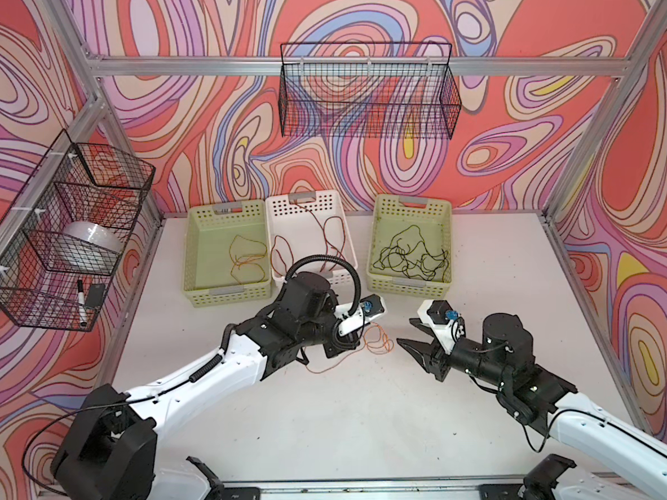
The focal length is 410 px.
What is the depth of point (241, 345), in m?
0.570
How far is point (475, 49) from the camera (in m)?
0.936
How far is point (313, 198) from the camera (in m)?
1.211
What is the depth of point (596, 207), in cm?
108.4
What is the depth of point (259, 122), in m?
1.056
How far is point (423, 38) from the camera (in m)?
0.924
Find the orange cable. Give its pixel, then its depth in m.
(249, 263), 1.097 m
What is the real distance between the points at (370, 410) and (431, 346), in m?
0.255
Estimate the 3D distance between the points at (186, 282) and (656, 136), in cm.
108.6
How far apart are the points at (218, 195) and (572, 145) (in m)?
1.004
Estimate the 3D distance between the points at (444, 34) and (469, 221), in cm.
53.8
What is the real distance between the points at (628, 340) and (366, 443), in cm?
65.9
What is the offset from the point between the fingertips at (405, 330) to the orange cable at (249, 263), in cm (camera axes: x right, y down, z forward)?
-36.1, -11.9, 31.5
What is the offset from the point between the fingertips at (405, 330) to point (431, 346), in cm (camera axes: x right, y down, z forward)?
3.1, 1.4, -8.2
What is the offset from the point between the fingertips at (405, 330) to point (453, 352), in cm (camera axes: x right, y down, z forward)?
6.6, 2.2, -8.7
